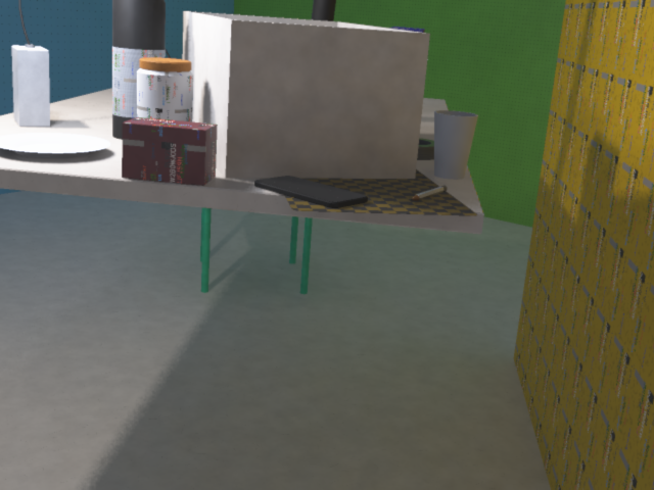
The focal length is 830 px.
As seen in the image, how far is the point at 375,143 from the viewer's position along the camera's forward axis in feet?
4.10

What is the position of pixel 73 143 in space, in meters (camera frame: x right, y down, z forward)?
(-0.408, -0.164, 1.332)

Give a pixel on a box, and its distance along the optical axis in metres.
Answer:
(169, 150), 1.124 metres

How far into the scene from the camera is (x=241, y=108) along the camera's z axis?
116.8cm

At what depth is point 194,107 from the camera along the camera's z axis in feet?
4.62

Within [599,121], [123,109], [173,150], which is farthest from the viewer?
[599,121]

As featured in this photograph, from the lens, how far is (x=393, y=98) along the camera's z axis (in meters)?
1.24

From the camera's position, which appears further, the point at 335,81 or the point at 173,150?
the point at 335,81

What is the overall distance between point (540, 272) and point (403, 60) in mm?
1336

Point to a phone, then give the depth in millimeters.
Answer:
(311, 191), 1107 millimeters

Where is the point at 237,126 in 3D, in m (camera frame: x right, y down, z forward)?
(-0.127, -0.169, 1.173)

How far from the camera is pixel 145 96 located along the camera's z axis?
1260 mm

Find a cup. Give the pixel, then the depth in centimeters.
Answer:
[453,142], 128.4 centimeters

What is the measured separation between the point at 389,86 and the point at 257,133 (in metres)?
0.21

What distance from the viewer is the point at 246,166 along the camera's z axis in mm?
1195

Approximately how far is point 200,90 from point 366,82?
0.974ft

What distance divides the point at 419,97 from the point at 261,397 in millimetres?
1312

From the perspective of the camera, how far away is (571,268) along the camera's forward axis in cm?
199.3

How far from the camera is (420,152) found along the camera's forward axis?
1.45 m

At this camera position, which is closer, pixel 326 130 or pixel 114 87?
pixel 326 130
